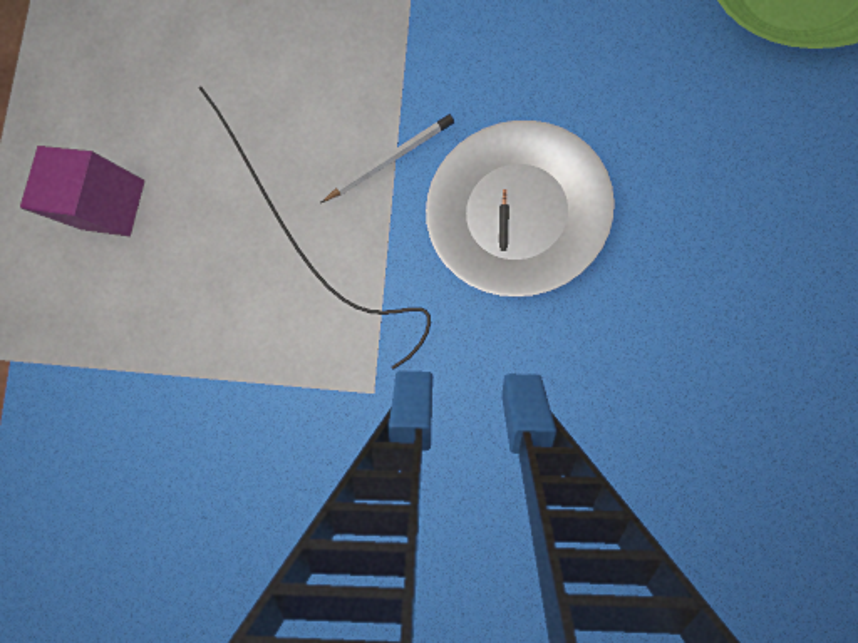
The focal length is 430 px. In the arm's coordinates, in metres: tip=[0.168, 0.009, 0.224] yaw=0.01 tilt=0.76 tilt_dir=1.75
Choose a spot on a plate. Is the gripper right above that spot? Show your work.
Plate: pixel (538, 200)
Where the gripper would land if lowered straight down: (489, 381)
Error right in the image ≈ 0.037 m
Error up in the image ≈ 0.148 m
Image right, in the arm's axes = (cos(yaw), sin(yaw)) = (cos(0.01), sin(0.01)) = (1.000, 0.010)
Image up, in the arm's axes = (-sin(yaw), cos(yaw)) = (-0.010, 1.000)
Move = error right * image right + error up * image up = 0.037 * (1.000, 0.010) + 0.148 * (-0.010, 1.000) = (0.036, 0.148) m
New position = tip + move = (0.168, 0.009) + (0.036, 0.148) = (0.204, 0.157) m
Length of the move = sqrt(0.036^2 + 0.148^2) = 0.152 m
Lined up (within 0.02 m)? 0.152 >= 0.02, so no
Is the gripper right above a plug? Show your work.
Plug: pixel (503, 223)
Where the gripper would land if lowered straight down: (489, 381)
Error right in the image ≈ 0.010 m
Error up in the image ≈ 0.126 m
Image right, in the arm's axes = (cos(yaw), sin(yaw)) = (cos(0.01), sin(0.01)) = (1.000, 0.010)
Image up, in the arm's axes = (-sin(yaw), cos(yaw)) = (-0.010, 1.000)
Move = error right * image right + error up * image up = 0.010 * (1.000, 0.010) + 0.126 * (-0.010, 1.000) = (0.009, 0.126) m
New position = tip + move = (0.168, 0.009) + (0.009, 0.126) = (0.177, 0.135) m
Length of the move = sqrt(0.009^2 + 0.126^2) = 0.126 m
Lined up (within 0.02 m)? 0.126 >= 0.02, so no
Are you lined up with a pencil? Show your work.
Pencil: pixel (391, 156)
Where the gripper would land if lowered straight down: (489, 381)
Error right in the image ≈ -0.086 m
Error up in the image ≈ 0.190 m
Image right, in the arm's axes = (cos(yaw), sin(yaw)) = (cos(0.01), sin(0.01)) = (1.000, 0.010)
Image up, in the arm's axes = (-sin(yaw), cos(yaw)) = (-0.010, 1.000)
Move = error right * image right + error up * image up = -0.086 * (1.000, 0.010) + 0.190 * (-0.010, 1.000) = (-0.088, 0.189) m
New position = tip + move = (0.168, 0.009) + (-0.088, 0.189) = (0.080, 0.198) m
Length of the move = sqrt((-0.088)^2 + 0.189^2) = 0.208 m
Lined up (within 0.02 m)? 0.208 >= 0.02, so no
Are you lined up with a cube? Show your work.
Cube: pixel (82, 191)
Where the gripper would land if lowered straight down: (489, 381)
Error right in the image ≈ -0.342 m
Error up in the image ≈ 0.149 m
Image right, in the arm's axes = (cos(yaw), sin(yaw)) = (cos(0.01), sin(0.01)) = (1.000, 0.010)
Image up, in the arm's axes = (-sin(yaw), cos(yaw)) = (-0.010, 1.000)
Move = error right * image right + error up * image up = -0.342 * (1.000, 0.010) + 0.149 * (-0.010, 1.000) = (-0.343, 0.146) m
New position = tip + move = (0.168, 0.009) + (-0.343, 0.146) = (-0.175, 0.155) m
Length of the move = sqrt((-0.343)^2 + 0.146^2) = 0.373 m
Lined up (within 0.02 m)? 0.373 >= 0.02, so no
